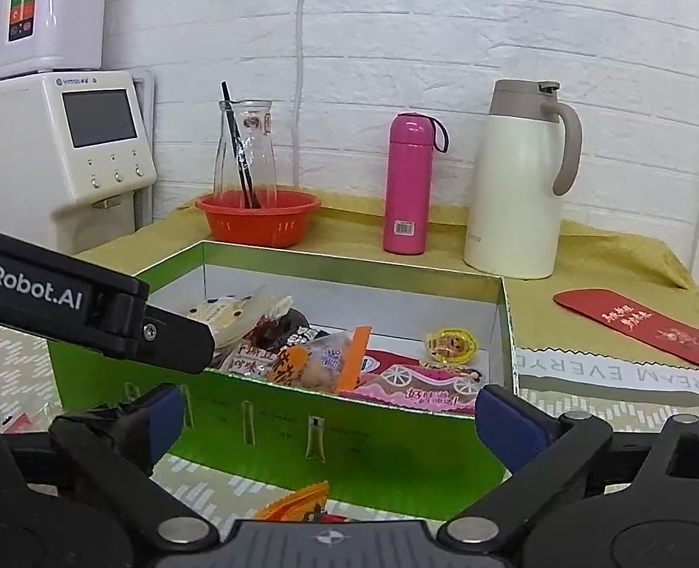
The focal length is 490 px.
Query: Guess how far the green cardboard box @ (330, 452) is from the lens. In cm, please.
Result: 23.3 cm
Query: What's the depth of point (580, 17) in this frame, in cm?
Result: 59.4 cm
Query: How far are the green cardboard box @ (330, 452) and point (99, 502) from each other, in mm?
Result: 179 mm
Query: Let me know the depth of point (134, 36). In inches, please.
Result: 31.4 in
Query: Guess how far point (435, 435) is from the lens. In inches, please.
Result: 8.5 in
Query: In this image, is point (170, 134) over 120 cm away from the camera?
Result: no
